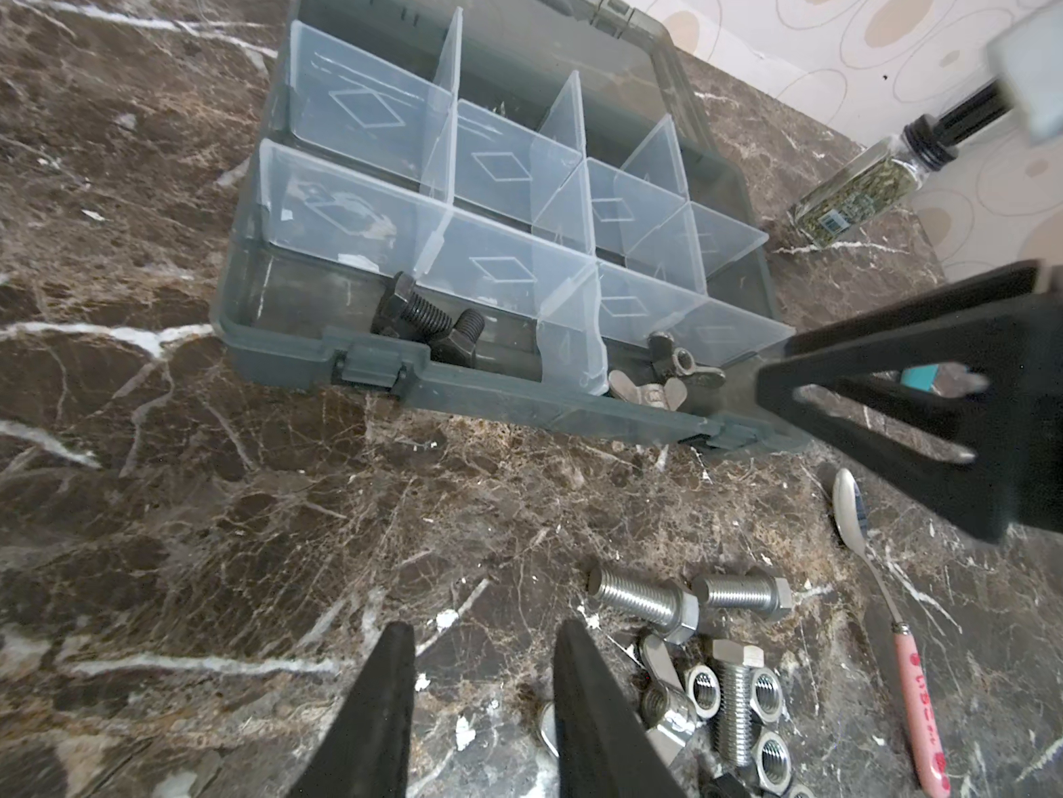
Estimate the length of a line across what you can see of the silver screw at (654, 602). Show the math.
True size ≈ 5.2 cm
Edges: (596, 567), (695, 627)
Apparent size = √((695 - 596)² + (627 - 567)²) = 116 px
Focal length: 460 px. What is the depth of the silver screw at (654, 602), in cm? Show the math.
Distance from the camera = focal length × true size / apparent size = 460 × 5.2 / 116 = 20.6 cm
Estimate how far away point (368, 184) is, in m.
0.174
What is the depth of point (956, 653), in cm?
32.5
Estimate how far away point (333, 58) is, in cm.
19.8
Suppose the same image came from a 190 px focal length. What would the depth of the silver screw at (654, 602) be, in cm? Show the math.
Distance from the camera = focal length × true size / apparent size = 190 × 5.2 / 116 = 8.5 cm
